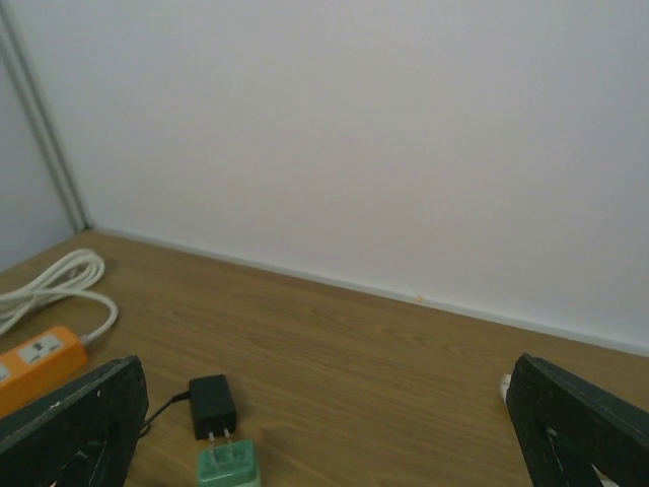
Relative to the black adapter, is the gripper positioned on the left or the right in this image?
Right
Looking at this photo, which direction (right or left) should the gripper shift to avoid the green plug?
Right
